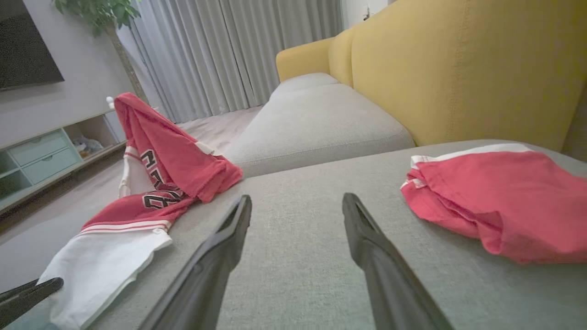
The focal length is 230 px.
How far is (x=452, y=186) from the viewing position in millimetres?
228

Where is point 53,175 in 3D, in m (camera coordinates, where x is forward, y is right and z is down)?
(1.667, -1.854, -0.062)

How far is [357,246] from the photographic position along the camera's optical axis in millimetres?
84

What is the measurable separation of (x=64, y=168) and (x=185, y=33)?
241.1 centimetres

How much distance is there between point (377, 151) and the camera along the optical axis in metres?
0.585

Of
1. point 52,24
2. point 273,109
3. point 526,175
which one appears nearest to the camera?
point 526,175

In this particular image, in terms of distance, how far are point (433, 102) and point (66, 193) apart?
2.513m

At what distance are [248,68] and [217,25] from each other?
0.659 meters

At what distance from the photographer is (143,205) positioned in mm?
317

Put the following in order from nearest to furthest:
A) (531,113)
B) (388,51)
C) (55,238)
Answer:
1. (55,238)
2. (531,113)
3. (388,51)

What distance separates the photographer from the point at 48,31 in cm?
201.5

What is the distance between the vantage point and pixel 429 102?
21.15 inches

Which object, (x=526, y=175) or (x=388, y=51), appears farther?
(x=388, y=51)

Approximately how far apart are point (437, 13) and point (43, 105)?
2989 mm

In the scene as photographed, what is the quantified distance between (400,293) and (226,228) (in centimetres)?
6.1

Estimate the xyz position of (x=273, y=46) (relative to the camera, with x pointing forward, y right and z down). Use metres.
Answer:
(3.150, -0.287, -1.927)

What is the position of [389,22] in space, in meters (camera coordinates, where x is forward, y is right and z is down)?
(0.742, 0.318, -0.542)

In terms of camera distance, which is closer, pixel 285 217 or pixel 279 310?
pixel 279 310

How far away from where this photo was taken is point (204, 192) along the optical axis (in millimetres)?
358

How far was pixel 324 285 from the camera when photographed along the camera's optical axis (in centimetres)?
19.0

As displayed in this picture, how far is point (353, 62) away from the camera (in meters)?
1.341

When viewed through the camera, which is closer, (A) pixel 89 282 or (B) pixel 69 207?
(A) pixel 89 282

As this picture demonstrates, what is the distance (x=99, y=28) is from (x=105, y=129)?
140.2 cm
